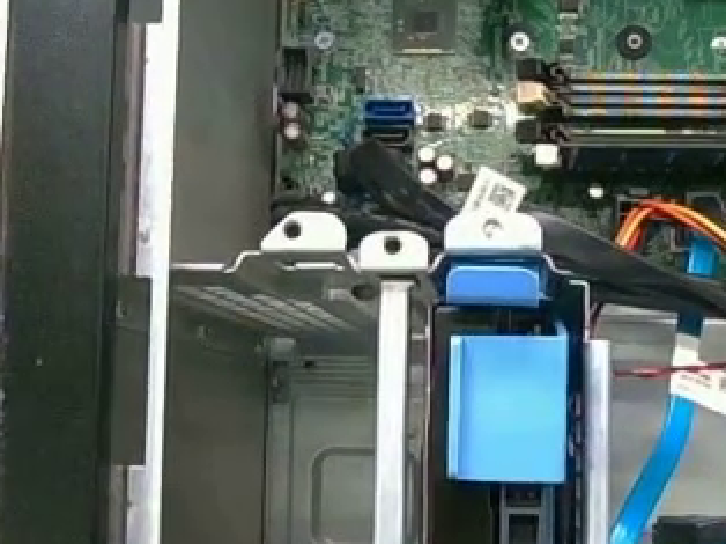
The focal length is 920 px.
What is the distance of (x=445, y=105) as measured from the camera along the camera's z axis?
31.5cm

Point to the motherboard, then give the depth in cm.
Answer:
(680,1), 30.8 cm

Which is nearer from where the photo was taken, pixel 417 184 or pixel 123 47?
pixel 123 47

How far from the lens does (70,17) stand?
165mm

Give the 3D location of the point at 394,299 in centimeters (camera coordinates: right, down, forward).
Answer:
(0.6, 0.5, 16.9)

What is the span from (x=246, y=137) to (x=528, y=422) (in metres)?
0.15

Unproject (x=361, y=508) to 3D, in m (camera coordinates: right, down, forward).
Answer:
(0.000, 0.081, 0.314)

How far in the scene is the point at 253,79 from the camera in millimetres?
283

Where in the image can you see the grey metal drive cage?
(324, 290)

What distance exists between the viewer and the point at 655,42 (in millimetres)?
307

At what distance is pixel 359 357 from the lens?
1.054ft

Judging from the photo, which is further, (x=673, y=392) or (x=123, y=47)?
(x=673, y=392)

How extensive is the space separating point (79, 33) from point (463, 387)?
88 millimetres

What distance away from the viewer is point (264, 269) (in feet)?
0.60

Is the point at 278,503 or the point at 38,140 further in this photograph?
the point at 278,503

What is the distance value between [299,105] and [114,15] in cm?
15.8

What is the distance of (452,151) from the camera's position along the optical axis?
312mm

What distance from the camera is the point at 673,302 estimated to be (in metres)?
0.24

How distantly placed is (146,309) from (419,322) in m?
0.05
